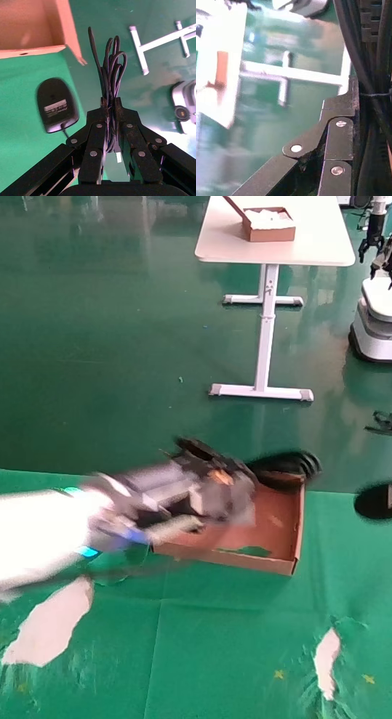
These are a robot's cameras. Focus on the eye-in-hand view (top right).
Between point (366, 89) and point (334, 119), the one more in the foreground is point (334, 119).
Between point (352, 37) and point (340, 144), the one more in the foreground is point (340, 144).
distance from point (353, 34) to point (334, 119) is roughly 4 centimeters
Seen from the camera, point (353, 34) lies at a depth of 14 centimeters.
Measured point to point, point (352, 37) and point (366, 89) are 3 centimeters apart.
